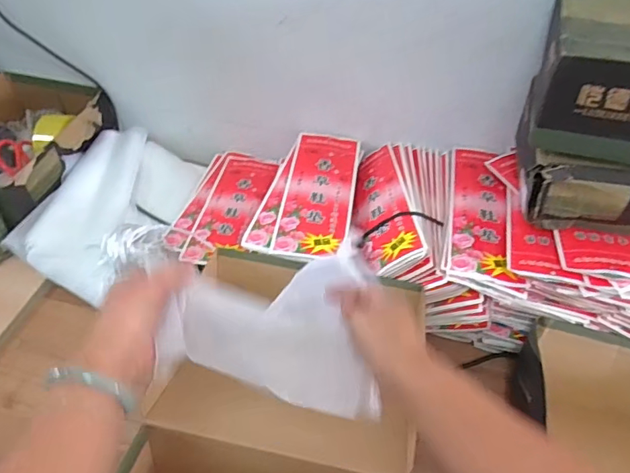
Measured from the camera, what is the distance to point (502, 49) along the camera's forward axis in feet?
2.65

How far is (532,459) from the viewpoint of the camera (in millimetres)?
325

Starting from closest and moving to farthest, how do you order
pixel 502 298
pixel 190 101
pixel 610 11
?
pixel 610 11
pixel 502 298
pixel 190 101

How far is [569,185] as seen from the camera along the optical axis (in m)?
0.64

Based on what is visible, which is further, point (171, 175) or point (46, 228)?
point (171, 175)

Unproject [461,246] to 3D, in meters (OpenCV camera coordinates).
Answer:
(0.220, 0.016, 0.750)

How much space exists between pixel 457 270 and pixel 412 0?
467 mm

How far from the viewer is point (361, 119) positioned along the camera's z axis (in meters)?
0.96

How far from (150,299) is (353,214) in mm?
515

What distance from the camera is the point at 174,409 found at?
0.64 meters

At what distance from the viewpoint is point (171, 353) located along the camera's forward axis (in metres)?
0.44

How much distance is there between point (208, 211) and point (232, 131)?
0.21 metres

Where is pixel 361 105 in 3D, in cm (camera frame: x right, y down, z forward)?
(8.8, -24.9, 95.1)

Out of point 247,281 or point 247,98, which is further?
point 247,98

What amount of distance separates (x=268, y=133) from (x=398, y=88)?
278 millimetres

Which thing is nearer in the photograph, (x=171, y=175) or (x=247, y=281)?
(x=247, y=281)

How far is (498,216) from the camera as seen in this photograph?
2.568ft

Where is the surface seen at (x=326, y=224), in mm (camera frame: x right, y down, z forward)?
(18, -19, 823)

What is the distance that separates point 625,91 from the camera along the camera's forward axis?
21.63 inches

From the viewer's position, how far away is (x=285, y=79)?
3.169 feet

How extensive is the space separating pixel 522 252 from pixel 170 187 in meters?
0.67

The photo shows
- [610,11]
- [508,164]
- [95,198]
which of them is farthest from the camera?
[95,198]

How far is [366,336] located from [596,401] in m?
0.48
